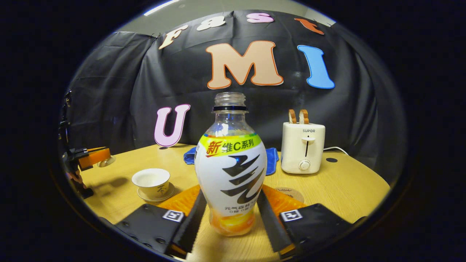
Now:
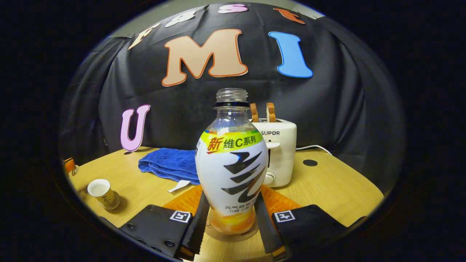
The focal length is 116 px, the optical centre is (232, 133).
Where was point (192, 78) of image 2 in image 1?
[236, 84]
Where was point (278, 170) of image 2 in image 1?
[312, 158]
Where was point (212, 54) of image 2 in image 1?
[252, 63]
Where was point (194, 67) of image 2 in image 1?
[237, 74]
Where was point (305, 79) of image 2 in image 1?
[329, 90]
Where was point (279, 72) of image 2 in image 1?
[308, 83]
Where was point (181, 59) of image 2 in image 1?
[225, 66]
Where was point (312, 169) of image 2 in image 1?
[334, 164]
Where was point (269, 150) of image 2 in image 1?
[307, 142]
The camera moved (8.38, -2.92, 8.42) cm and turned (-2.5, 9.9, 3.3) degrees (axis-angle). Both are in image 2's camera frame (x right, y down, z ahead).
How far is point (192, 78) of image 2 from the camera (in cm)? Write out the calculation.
Same point in image 1: (236, 84)
Lens distortion: too large to triangulate
Estimated depth ≈ 46.1 cm
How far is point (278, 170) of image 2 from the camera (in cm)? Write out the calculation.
Same point in image 1: (312, 158)
Lens distortion: too large to triangulate
Estimated depth ≈ 21.5 cm
